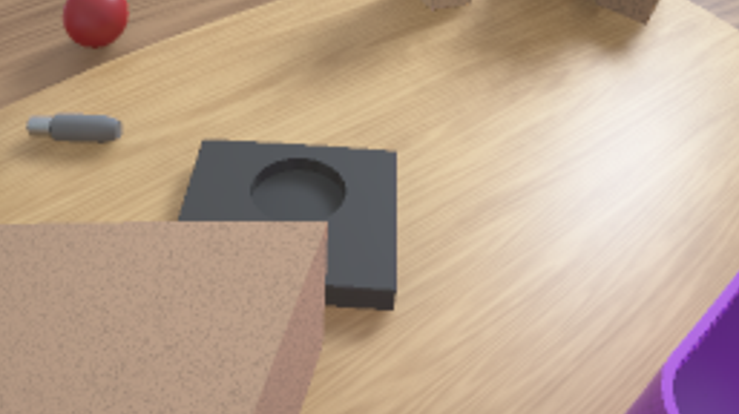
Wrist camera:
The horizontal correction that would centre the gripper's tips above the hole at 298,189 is 13.6 centimetres.
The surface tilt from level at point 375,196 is 0°.
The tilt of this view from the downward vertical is 45°.
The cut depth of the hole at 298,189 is 0.6 centimetres.
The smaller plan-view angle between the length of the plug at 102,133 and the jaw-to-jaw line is 7°.
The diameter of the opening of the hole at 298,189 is 3.5 centimetres.
